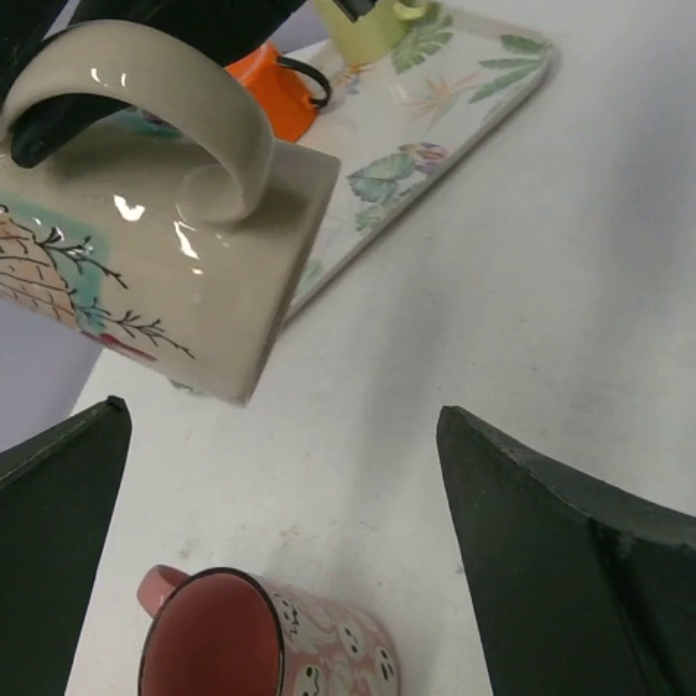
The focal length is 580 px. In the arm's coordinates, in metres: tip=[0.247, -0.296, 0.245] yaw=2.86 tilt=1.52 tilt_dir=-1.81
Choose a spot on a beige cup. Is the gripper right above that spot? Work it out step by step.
Beige cup: at (160, 241)
Going straight down, the gripper lands at: (525, 595)
Error right in the image ≈ -0.016 m
Error up in the image ≈ 0.041 m
Image right, in the arm's axes = (cos(yaw), sin(yaw)) = (cos(2.86), sin(2.86)) = (-0.961, 0.278)
Image up, in the arm's axes = (-sin(yaw), cos(yaw)) = (-0.278, -0.961)
Move = error right * image right + error up * image up = -0.016 * (-0.961, 0.278) + 0.041 * (-0.278, -0.961) = (0.004, -0.044) m
New position = tip + move = (0.247, -0.296) + (0.004, -0.044) = (0.251, -0.340) m
Length of the move = sqrt(0.004^2 + (-0.044)^2) = 0.044 m
Lined up (within 0.02 m)? 0.044 >= 0.02, so no
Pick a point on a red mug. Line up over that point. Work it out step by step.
Red mug: at (232, 633)
Going straight down, the gripper lands at: (525, 595)
Error right in the image ≈ -0.142 m
Error up in the image ≈ -0.018 m
Image right, in the arm's axes = (cos(yaw), sin(yaw)) = (cos(2.86), sin(2.86)) = (-0.961, 0.278)
Image up, in the arm's axes = (-sin(yaw), cos(yaw)) = (-0.278, -0.961)
Move = error right * image right + error up * image up = -0.142 * (-0.961, 0.278) + (-0.018) * (-0.278, -0.961) = (0.141, -0.022) m
New position = tip + move = (0.247, -0.296) + (0.141, -0.022) = (0.388, -0.318) m
Length of the move = sqrt(0.141^2 + (-0.022)^2) = 0.143 m
Lined up before the move (within 0.02 m)? 0.143 >= 0.02, so no
